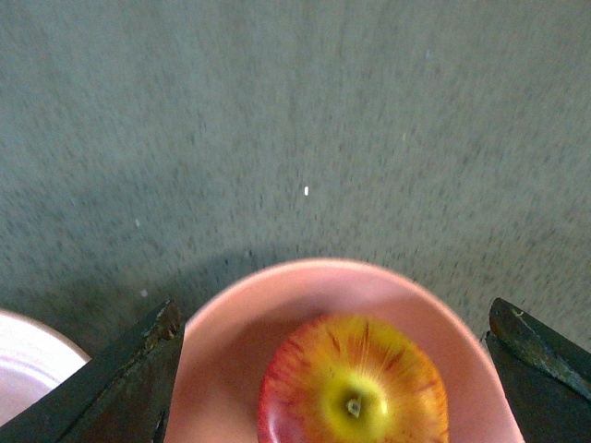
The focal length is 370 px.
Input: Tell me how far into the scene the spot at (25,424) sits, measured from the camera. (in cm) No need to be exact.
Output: approximately 6 centimetres
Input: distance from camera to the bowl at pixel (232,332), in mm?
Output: approximately 155 millimetres
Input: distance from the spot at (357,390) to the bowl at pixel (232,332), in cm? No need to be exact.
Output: approximately 6 centimetres
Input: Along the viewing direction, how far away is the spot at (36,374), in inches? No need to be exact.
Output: approximately 6 inches
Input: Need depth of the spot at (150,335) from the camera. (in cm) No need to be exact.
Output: approximately 8 centimetres
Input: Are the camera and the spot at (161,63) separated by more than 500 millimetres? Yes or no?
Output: no
